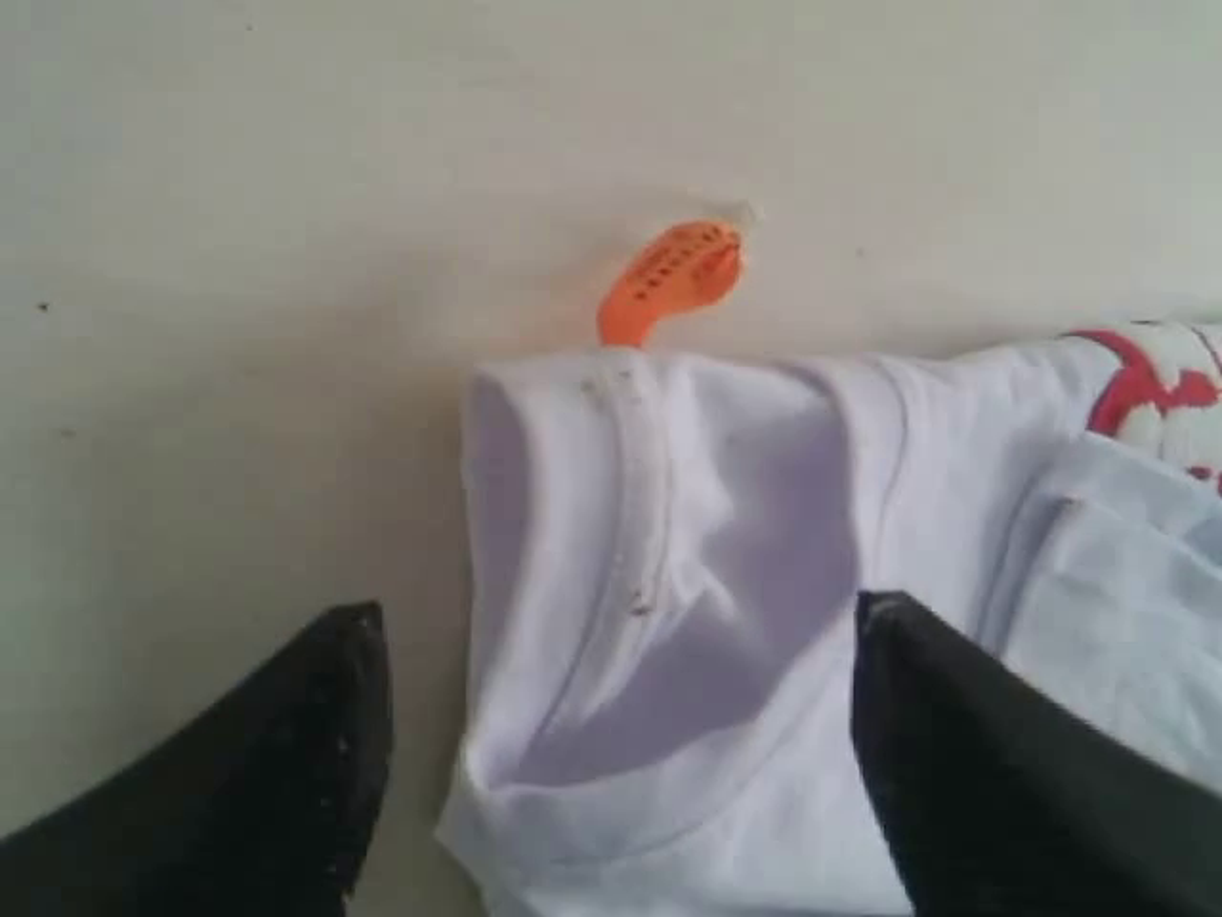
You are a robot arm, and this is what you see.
What does the orange neck tag measure across?
Answer: I'd estimate 16 millimetres.
depth from camera for the collar
Answer: The collar sits about 148 millimetres away.
